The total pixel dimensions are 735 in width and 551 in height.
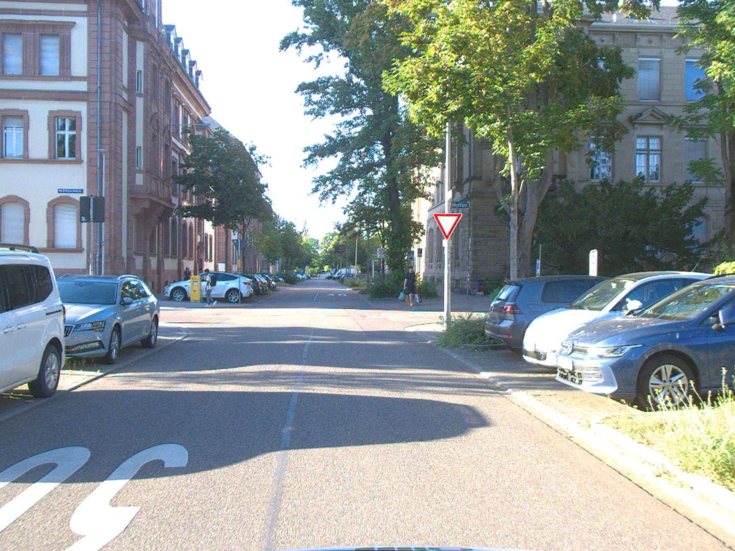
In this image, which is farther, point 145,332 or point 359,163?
point 359,163

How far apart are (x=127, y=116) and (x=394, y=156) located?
14830mm

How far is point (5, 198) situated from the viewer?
123 feet

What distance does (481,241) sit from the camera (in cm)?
4641

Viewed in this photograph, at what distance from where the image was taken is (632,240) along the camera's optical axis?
3918cm

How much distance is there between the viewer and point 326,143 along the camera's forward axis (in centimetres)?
4580

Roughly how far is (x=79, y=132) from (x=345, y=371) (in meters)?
31.2

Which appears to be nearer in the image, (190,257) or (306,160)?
(306,160)

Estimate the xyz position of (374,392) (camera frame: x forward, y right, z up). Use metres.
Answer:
(9.57, 0.09, -1.44)

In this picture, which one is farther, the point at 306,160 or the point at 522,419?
the point at 306,160

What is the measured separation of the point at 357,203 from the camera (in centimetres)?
4884

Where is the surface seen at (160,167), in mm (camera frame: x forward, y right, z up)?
(45220, -12589, 6271)

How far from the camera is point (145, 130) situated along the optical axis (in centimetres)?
4180

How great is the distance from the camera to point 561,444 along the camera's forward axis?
684cm

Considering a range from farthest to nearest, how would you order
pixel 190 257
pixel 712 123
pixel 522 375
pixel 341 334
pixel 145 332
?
pixel 190 257 → pixel 712 123 → pixel 341 334 → pixel 145 332 → pixel 522 375

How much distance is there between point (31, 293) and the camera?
358 inches

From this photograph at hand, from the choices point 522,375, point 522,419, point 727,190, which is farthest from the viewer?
point 727,190

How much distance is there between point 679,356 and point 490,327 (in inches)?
253

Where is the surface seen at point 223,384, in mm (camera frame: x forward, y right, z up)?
(10409, -2016, -1456)

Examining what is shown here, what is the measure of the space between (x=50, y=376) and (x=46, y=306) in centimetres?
85

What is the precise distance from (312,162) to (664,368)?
132 feet

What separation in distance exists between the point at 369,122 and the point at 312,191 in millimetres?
5256

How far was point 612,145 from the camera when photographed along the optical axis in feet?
160
